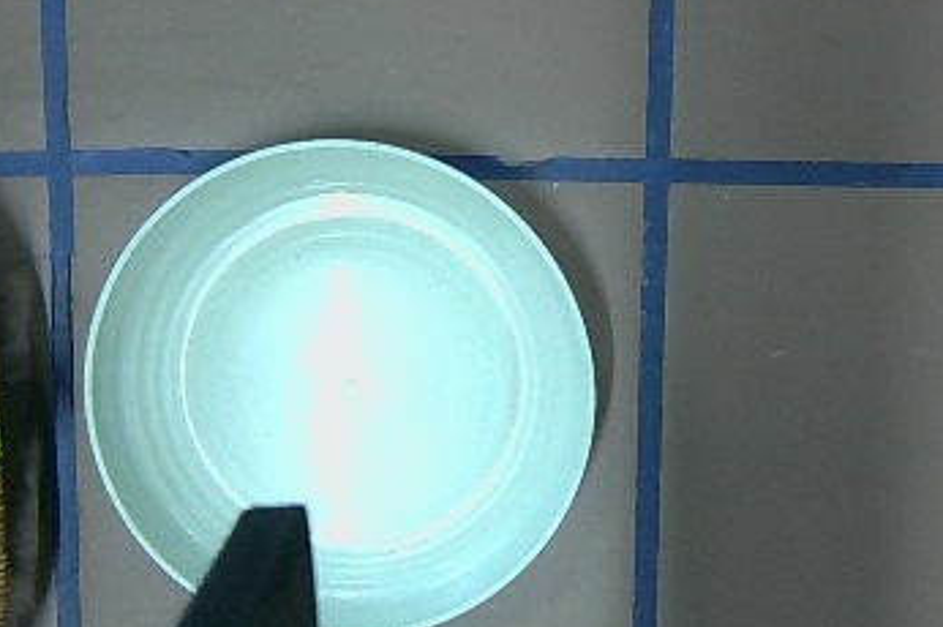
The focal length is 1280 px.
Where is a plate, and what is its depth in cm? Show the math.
Position in the image: (336, 333)
Edges: (101, 295), (581, 474)
Span in the image = √((581 - 101)² + (474 - 295)²) = 512 px
Physical span ≈ 19.8 cm
Depth = focal length · physical span / span in the image = 1280 · 19.8 / 512 = 49.5 cm
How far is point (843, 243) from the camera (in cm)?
51.2
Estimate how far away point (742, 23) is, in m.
0.50
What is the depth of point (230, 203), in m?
0.50
